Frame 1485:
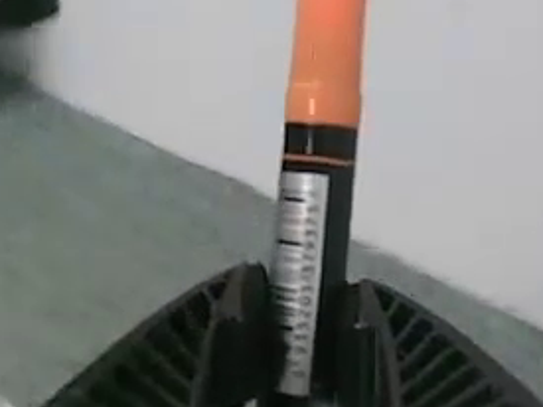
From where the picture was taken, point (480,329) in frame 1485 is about 421 mm away.
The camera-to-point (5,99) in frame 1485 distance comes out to 546 mm.
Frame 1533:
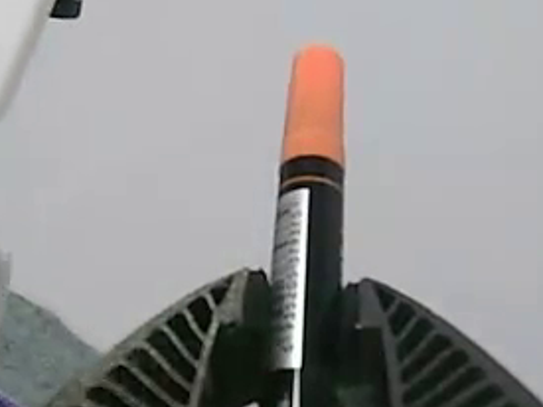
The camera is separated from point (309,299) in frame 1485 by 127 mm.
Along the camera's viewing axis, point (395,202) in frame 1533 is 488 mm out.
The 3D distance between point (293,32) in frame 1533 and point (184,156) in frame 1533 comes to 101 mm.
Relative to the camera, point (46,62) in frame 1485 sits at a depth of 610 mm.
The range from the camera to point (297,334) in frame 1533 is 126 mm.
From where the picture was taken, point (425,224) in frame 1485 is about 500 mm away.
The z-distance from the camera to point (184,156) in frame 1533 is 534 mm.
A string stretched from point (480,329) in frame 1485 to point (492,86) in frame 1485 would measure 122 mm.
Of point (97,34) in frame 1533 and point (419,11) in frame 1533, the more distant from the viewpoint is point (97,34) in frame 1533.
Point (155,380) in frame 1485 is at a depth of 104 mm.
